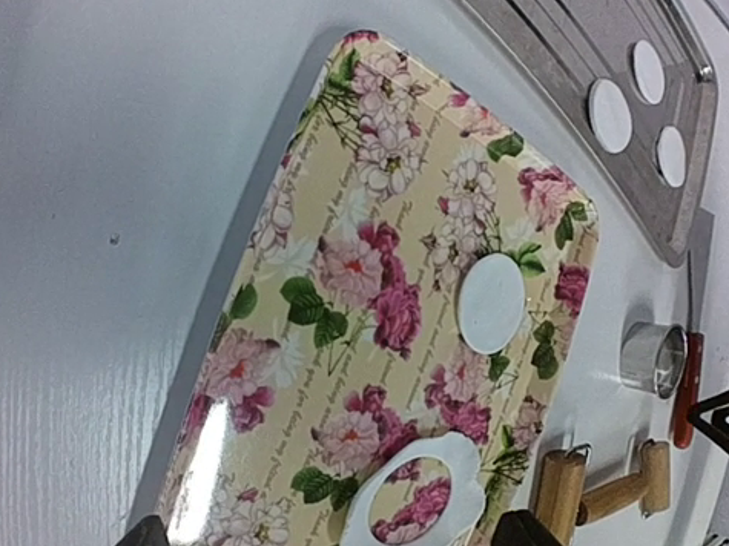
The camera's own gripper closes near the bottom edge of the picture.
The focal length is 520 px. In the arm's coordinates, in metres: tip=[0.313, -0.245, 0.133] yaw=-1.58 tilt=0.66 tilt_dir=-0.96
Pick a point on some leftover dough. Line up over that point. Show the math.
Leftover dough: pixel (421, 497)
Going straight down, the gripper lands at: (168, 386)
Error right in the picture ≈ 0.130 m
Error up in the picture ≈ -0.082 m
Picture right, in the arm's axes = (cos(yaw), sin(yaw)) = (cos(-1.58), sin(-1.58)) = (-0.009, -1.000)
Picture up, in the arm's axes = (-sin(yaw), cos(yaw)) = (1.000, -0.009)
Move = error right × picture right + error up × picture up = 0.130 × (-0.009, -1.000) + (-0.082) × (1.000, -0.009) = (-0.083, -0.129) m
Target = tip + move = (0.313, -0.245) + (-0.083, -0.129) = (0.230, -0.374) m
Distance to move = √((-0.083)² + (-0.129)²) = 0.153 m
Lined up to begin with (within 0.02 m)? 0.153 ≥ 0.02, so no
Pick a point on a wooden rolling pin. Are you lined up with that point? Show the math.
Wooden rolling pin: pixel (605, 493)
Going straight down, the gripper lands at: (168, 386)
Error right in the picture ≈ 0.302 m
Error up in the picture ≈ -0.131 m
Picture right, in the arm's axes = (cos(yaw), sin(yaw)) = (cos(-1.58), sin(-1.58)) = (-0.009, -1.000)
Picture up, in the arm's axes = (-sin(yaw), cos(yaw)) = (1.000, -0.009)
Move = error right × picture right + error up × picture up = 0.302 × (-0.009, -1.000) + (-0.131) × (1.000, -0.009) = (-0.134, -0.301) m
Target = tip + move = (0.313, -0.245) + (-0.134, -0.301) = (0.179, -0.546) m
Distance to move = √((-0.134)² + (-0.301)²) = 0.329 m
Lined up (within 0.02 m)? 0.329 ≥ 0.02, so no
